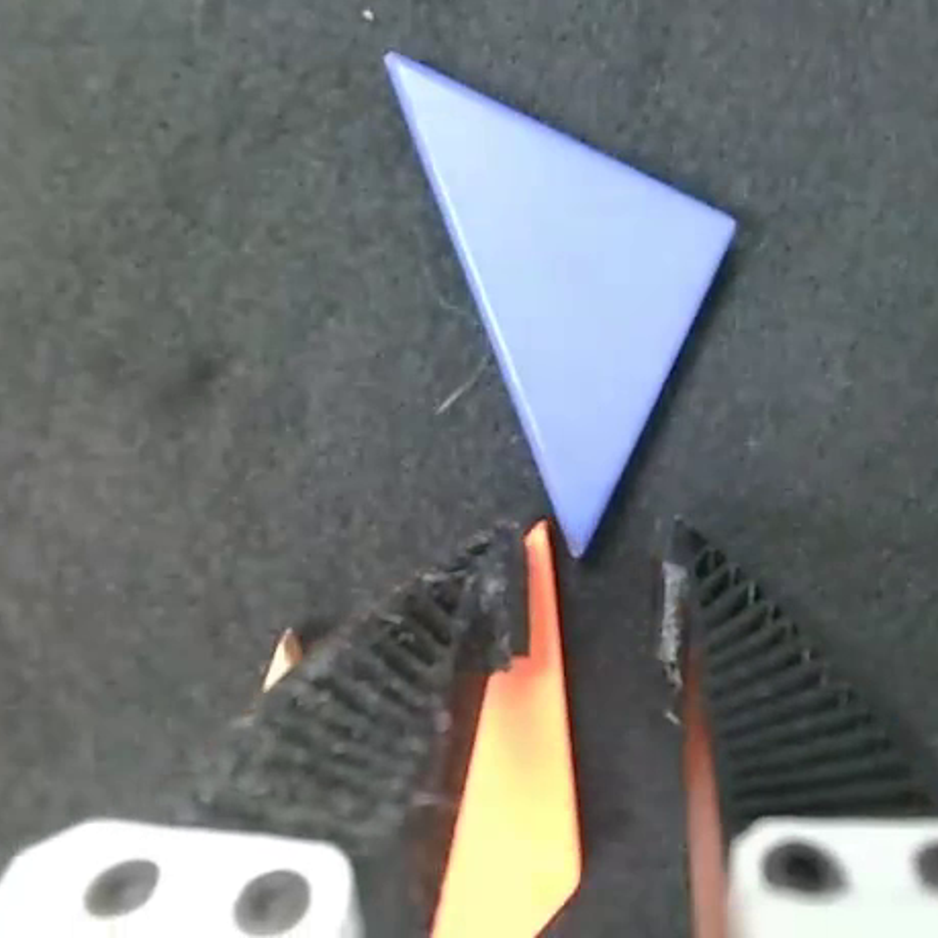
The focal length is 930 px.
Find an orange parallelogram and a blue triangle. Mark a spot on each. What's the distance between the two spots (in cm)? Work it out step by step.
Orange parallelogram: at (518, 855), depth ≈ 13.8 cm
Blue triangle: at (589, 262), depth ≈ 12.7 cm
Difference in the image plane ≈ 8.7 cm
Depth difference = 13.8 − 12.7 = 1.1 cm
Total distance = √(difference in the image plane² + depth difference²) = √(8.7² + 1.1²) = 8.8 cm
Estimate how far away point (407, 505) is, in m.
0.134
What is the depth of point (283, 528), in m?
0.132
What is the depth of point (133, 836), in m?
0.077
